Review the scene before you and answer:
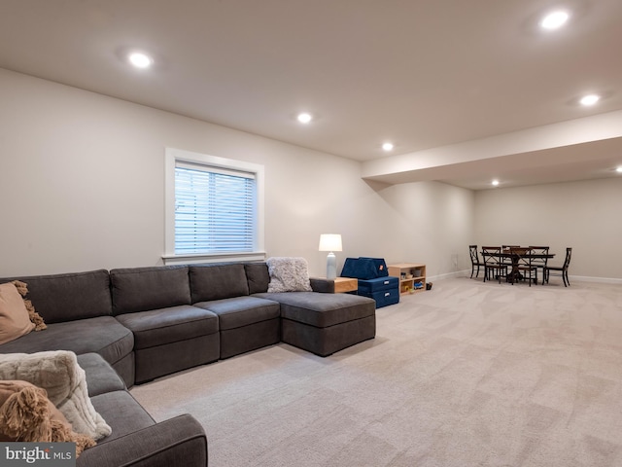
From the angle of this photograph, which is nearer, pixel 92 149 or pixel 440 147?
pixel 92 149

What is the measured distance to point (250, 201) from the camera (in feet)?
14.5

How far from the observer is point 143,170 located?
11.2 ft

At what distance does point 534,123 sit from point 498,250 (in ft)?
17.5

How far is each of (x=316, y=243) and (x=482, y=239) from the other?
701 centimetres

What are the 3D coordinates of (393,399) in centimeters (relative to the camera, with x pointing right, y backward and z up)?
(60, -232, -120)

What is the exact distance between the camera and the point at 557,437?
1890 mm

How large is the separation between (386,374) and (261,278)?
1.88 metres

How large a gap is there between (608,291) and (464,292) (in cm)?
302

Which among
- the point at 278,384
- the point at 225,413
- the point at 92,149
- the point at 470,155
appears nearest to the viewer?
the point at 225,413

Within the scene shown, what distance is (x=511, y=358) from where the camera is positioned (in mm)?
3084

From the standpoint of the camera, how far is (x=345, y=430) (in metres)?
1.95

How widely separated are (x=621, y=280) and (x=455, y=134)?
22.2 feet

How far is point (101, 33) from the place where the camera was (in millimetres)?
2217

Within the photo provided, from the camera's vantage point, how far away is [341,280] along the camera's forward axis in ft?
14.3

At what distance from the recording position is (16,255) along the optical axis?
272cm

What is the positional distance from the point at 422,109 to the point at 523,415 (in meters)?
2.97

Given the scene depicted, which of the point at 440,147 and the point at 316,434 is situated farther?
the point at 440,147

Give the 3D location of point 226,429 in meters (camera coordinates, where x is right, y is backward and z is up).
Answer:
(-0.52, -1.97, -1.21)

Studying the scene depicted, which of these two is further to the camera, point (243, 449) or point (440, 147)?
point (440, 147)

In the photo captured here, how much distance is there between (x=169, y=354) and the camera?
2680mm

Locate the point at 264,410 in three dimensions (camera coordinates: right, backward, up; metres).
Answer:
(-0.32, -2.18, -1.20)

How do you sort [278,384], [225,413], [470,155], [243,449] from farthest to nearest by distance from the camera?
[470,155] > [278,384] > [225,413] > [243,449]
